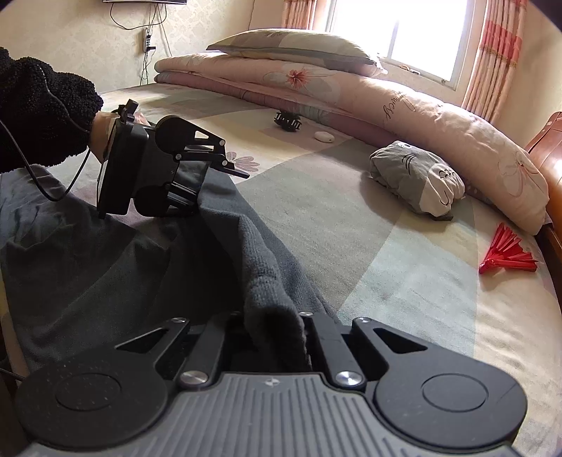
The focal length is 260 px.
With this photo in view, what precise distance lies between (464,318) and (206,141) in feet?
1.292

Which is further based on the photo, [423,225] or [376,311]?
[423,225]

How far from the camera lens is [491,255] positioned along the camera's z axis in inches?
14.74

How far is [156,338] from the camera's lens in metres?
0.076

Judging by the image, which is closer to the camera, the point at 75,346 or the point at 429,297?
the point at 75,346

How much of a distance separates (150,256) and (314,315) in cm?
20.8

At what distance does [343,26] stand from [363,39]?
258 mm

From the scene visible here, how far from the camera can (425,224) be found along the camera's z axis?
42.2 cm

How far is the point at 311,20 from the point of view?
184.8 centimetres

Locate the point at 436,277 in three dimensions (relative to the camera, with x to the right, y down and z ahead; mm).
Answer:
(231, 50, 314)

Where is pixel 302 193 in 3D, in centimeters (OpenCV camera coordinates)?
(4.9, -7.9, 42.1)

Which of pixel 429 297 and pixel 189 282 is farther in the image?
pixel 429 297

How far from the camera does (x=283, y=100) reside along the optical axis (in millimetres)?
842

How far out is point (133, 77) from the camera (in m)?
1.544

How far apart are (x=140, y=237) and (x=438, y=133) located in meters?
0.735

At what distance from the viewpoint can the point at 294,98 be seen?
2.660ft

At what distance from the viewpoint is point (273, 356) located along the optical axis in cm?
9.4

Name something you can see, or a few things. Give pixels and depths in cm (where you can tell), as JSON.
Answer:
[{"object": "rolled pink quilt", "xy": [422, 116], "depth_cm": 58.4}, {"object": "dark grey garment", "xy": [105, 264], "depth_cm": 24.0}, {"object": "red folding fan", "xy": [506, 258]}, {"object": "grey cat-face cushion", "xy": [415, 183], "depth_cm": 42.1}, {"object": "black fleece sleeve", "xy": [42, 113]}]
